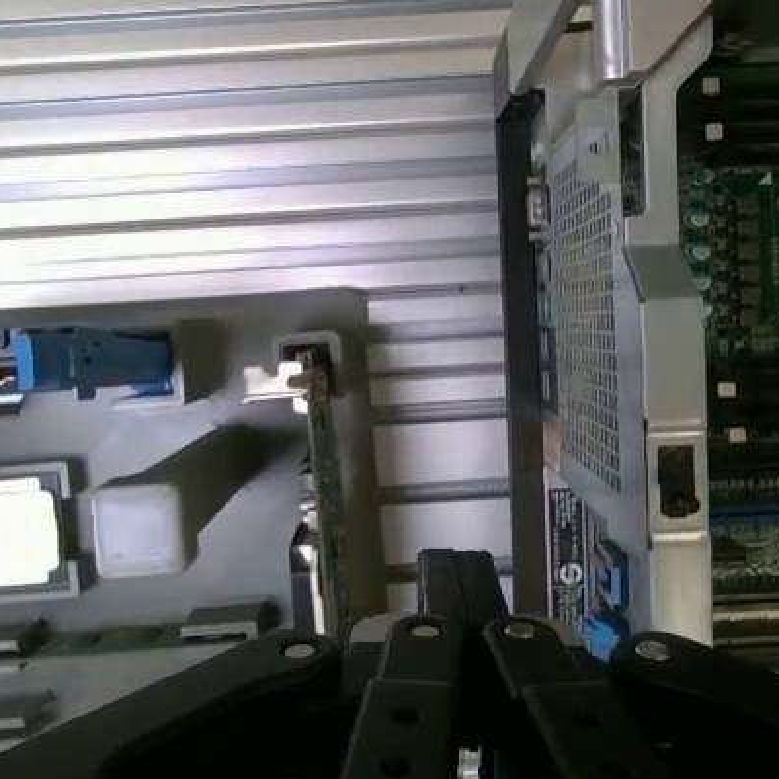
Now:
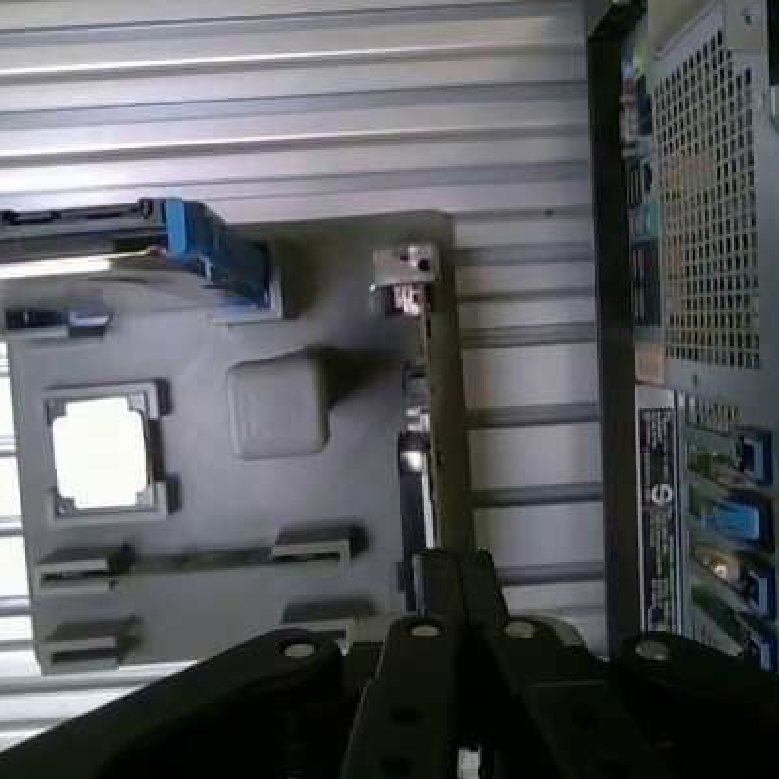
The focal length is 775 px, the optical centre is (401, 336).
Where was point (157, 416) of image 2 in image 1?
[69, 495]
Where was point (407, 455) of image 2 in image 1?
[300, 549]
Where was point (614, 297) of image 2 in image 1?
[523, 377]
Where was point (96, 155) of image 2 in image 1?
[11, 232]
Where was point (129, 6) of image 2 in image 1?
[43, 84]
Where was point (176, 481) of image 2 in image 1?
[89, 559]
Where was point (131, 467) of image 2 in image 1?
[43, 546]
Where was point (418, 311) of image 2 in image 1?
[308, 408]
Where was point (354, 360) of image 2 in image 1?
[265, 438]
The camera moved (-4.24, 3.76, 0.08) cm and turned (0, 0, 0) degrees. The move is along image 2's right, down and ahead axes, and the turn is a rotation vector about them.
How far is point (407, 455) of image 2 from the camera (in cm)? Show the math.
Match in image 1: (300, 549)
Lens distortion: small
With the camera's turn undone = (300, 549) rotated by (0, 0, 0) degrees = (300, 549)
Shift in x = 300 − 407 = -107 px
Pixels from centre = 300 − 401 = -101 px
Depth = (focal length × move right − pixels from centre × move ahead) ÷ shift = (775 × (-4.24) − (-101) × 0.08) ÷ (-107) = (-3286 − (-8.08)) ÷ (-107) = -3277.92 ÷ (-107) = 30.6 cm
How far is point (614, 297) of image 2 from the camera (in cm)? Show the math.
Match in image 1: (523, 377)
Lens distortion: small
With the camera's turn undone = (523, 377) rotated by (0, 0, 0) degrees = (523, 377)
Shift in x = 523 − 614 = -91 px
Pixels from centre = 523 − 401 = 122 px
Depth = (focal length × move right − pixels from centre × move ahead) ÷ shift = (775 × (-4.24) − 122 × 0.08) ÷ (-91) = (-3286 − 9.76) ÷ (-91) = -3295.76 ÷ (-91) = 36.2 cm
